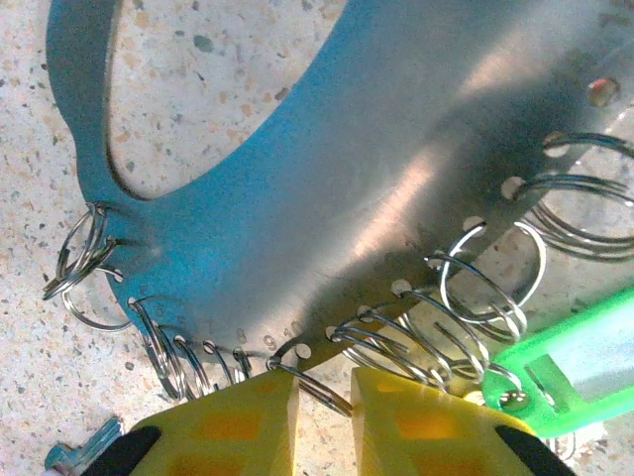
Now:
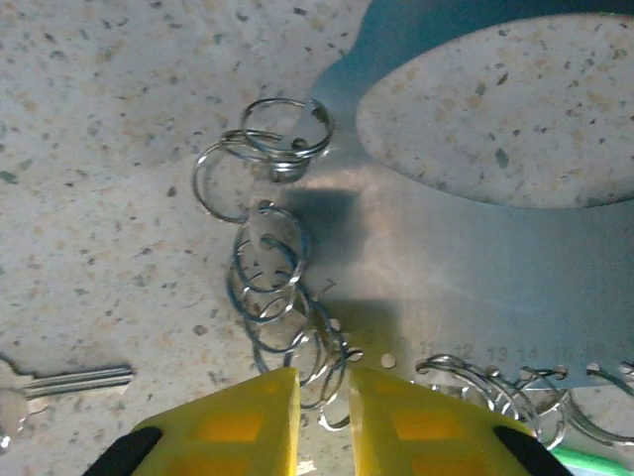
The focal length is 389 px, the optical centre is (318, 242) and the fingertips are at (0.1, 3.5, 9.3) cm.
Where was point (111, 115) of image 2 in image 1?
out of view
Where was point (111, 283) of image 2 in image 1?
[66, 363]
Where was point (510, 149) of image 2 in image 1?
[203, 26]
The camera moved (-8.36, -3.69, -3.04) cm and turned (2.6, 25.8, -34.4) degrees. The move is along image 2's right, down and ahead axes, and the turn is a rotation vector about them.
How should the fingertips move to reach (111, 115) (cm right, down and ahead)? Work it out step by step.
Match in image 1: out of view, so can't triangulate
Estimated depth ≈ 10.3 cm
Right of the camera = (x − centre x) × depth / focal length = (111 − 318) × 10.3 / 389 = -5.5 cm
Down from the camera = (y − centre y) × depth / focal length = (115 − 242) × 10.3 / 389 = -3.4 cm
From the fingertips = (right, down, depth) − fingertips = (-5.5, -3.4, 10.3) − (0.1, 3.5, 9.3) = (-5.6, -6.9, 1.0) cm
Between the fingers? no
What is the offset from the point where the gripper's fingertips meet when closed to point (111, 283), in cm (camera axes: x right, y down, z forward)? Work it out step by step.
Match in image 1: (66, 363)
Lens distortion: small
With the camera's turn undone = (66, 363) rotated by (-2.6, -25.8, 34.4) degrees = (-379, 117)
Disparity in x = -379 − 111 = -490 px
Pixels from centre = -379 − 318 = -697 px
Depth = (focal length × move right − pixels from centre × move ahead) / disparity = (389 × (-8.36) − (-697) × (-3.04)) / (-490) = (-3252.04 − 2118.88) / (-490) = -5370.92 / (-490) = 11.0 cm
Right of the camera = (x − centre x) × depth / focal length = (111 − 318) × 11.0 / 389 = -5.9 cm
Down from the camera = (y − centre y) × depth / focal length = (283 − 242) × 11.0 / 389 = 1.2 cm
From the fingertips = (right, down, depth) − fingertips = (-5.9, 1.2, 11.0) − (0.1, 3.5, 9.3) = (-6.0, -2.3, 1.7) cm
Between the fingers? no
